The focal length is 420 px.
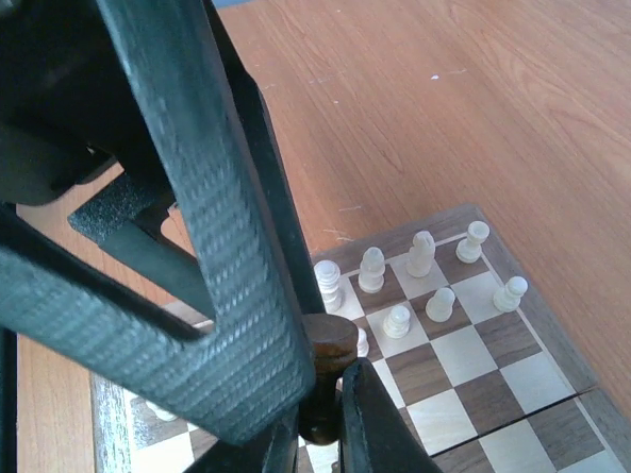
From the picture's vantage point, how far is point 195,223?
0.06m

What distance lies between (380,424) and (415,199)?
0.30m

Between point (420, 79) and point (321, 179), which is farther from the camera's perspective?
point (420, 79)

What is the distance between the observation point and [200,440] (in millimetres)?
237

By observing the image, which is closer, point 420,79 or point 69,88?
point 69,88

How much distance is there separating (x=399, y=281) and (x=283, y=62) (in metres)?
0.29

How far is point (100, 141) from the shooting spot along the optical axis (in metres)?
0.09

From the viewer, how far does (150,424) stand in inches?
9.55

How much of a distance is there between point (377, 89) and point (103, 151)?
37.1 centimetres

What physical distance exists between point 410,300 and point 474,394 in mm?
67

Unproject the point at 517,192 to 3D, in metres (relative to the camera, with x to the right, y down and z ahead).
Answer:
(0.169, -0.036, 0.345)

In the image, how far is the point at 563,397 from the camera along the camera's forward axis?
238 millimetres

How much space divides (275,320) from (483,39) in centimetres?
49.5

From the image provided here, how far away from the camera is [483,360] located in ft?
0.82

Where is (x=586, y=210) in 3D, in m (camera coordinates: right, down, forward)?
(0.220, -0.021, 0.333)

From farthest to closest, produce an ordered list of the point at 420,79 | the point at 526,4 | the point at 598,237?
the point at 526,4
the point at 420,79
the point at 598,237

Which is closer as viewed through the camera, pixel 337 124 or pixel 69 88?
pixel 69 88

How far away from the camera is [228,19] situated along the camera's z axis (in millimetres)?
501

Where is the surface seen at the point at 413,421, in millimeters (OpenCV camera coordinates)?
(56, 105, 236)

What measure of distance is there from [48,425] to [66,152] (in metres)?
0.26

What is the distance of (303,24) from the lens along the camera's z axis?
0.49m

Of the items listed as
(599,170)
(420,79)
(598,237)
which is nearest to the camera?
(598,237)

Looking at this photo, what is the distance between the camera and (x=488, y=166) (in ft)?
1.19
